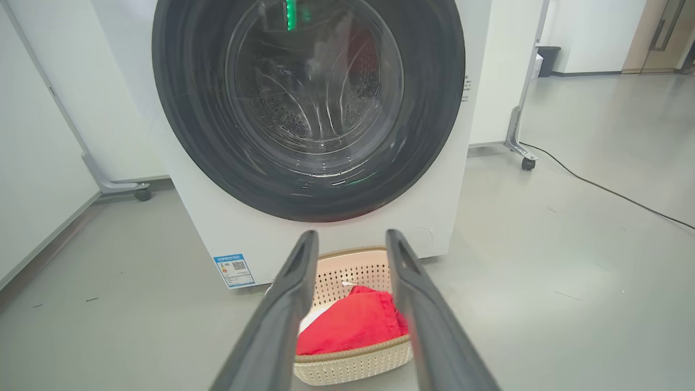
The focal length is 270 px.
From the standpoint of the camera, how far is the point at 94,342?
0.544 meters

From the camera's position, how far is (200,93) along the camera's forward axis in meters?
0.387

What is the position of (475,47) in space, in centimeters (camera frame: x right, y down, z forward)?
(20.5, -23.0, 41.5)

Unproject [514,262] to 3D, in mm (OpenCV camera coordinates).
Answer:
(427, 181, 671)

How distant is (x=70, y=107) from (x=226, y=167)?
87.7 centimetres

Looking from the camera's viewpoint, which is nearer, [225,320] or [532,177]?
[225,320]

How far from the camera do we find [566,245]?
0.712m

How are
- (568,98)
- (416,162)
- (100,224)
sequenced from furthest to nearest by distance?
(568,98)
(100,224)
(416,162)

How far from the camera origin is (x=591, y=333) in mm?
499

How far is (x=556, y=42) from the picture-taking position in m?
2.552

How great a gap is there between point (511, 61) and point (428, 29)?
843 millimetres

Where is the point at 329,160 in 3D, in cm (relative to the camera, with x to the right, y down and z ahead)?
(-3.3, -5.9, 51.3)

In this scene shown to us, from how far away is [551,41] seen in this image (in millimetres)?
2564

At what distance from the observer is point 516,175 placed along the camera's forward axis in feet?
3.407

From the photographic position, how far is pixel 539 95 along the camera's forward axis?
6.691 feet

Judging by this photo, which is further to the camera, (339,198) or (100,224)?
(100,224)

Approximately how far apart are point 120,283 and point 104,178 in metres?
0.546

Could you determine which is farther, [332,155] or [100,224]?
[100,224]

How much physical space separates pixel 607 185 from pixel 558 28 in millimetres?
2472

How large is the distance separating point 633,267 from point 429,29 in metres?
0.776

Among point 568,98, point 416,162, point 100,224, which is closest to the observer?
point 416,162

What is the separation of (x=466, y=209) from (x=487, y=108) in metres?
0.498

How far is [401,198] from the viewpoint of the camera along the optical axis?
0.552 metres
